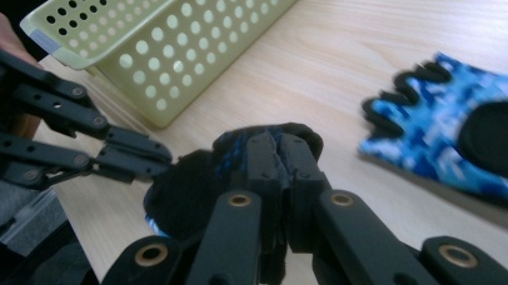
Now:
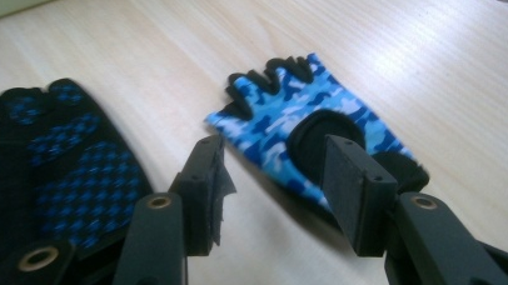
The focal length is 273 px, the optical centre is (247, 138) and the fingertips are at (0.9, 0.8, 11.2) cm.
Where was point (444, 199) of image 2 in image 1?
out of view
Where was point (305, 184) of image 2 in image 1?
[505, 183]
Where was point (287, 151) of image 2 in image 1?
[462, 155]
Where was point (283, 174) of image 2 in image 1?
[470, 180]
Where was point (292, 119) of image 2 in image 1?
[447, 122]
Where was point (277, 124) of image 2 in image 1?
[433, 132]
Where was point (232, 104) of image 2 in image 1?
[375, 128]
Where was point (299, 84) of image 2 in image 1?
[438, 86]
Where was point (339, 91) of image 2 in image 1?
[488, 78]
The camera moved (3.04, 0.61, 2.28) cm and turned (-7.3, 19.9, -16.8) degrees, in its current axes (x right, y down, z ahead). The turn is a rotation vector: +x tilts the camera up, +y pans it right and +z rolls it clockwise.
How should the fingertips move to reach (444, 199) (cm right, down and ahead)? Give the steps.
Same point in image 1: out of view, so can't triangulate
Depth ~ 16.3 cm
Right of the camera = (x - centre x) * depth / focal length = (444 - 247) * 16.3 / 273 = 11.8 cm
Down from the camera = (y - centre y) * depth / focal length = (199 - 138) * 16.3 / 273 = 3.6 cm
Offset = (right, down, depth) - fingertips = (11.8, 3.6, 16.3) - (0.9, 0.8, 11.2) = (10.9, 2.8, 5.1) cm
Is that point where the fingertips would close? no
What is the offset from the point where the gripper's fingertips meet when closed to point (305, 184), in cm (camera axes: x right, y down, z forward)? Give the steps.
Same point in image 1: (505, 183)
Lens distortion: small
Without the rotation = (505, 183) rotated by (7.3, -19.9, 16.8) degrees = (350, 187)
Shift in x = 350 - 305 = 45 px
Pixels from centre = 350 - 247 = 103 px
Depth = (focal length * move right - pixels from centre * move ahead) / shift = (273 * 3.04 - 103 * 2.28) / 45 = (829.92 - 234.84) / 45 = 595.08 / 45 = 13.2 cm
Right of the camera = (x - centre x) * depth / focal length = (305 - 247) * 13.2 / 273 = 2.8 cm
Down from the camera = (y - centre y) * depth / focal length = (184 - 138) * 13.2 / 273 = 2.2 cm
Offset = (right, down, depth) - fingertips = (2.8, 2.2, 13.2) - (0.9, 0.8, 11.2) = (1.9, 1.4, 2.0) cm
Is that point where the fingertips would close? no
